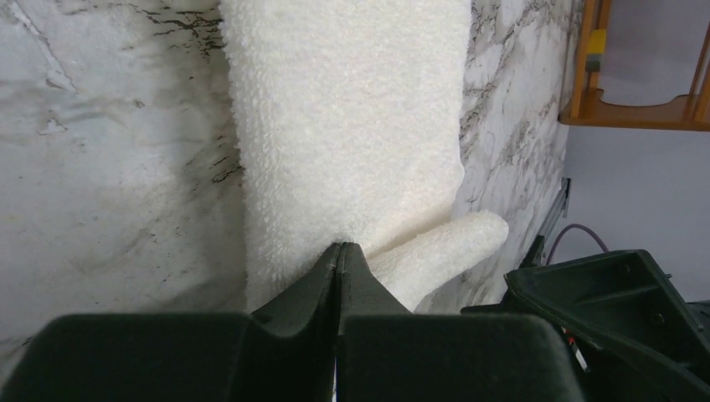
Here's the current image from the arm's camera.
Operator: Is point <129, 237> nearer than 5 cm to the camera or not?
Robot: Nope
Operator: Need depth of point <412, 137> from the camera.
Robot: I'd estimate 16.9 cm.
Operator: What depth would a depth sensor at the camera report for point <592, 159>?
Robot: Looks like 68.6 cm.
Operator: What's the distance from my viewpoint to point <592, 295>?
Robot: I'd say 20.4 cm.
